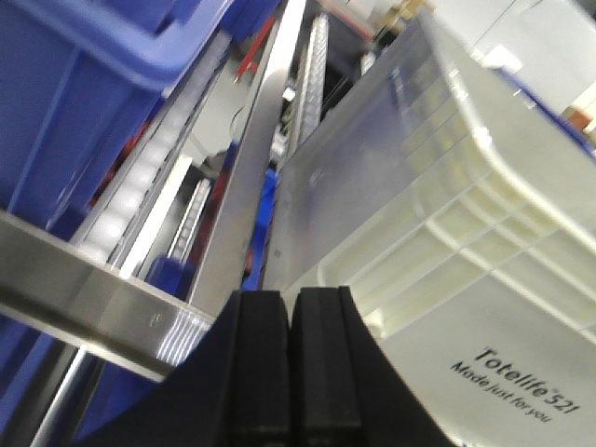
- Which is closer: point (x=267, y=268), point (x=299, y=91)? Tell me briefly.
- Closer: point (x=267, y=268)
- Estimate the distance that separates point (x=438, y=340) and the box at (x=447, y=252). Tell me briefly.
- Around 8.9 centimeters, point to point.
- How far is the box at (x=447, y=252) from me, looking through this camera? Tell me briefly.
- 27.1 centimeters, roughly.
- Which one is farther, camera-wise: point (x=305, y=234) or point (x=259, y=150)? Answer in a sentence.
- Point (x=259, y=150) is deeper.
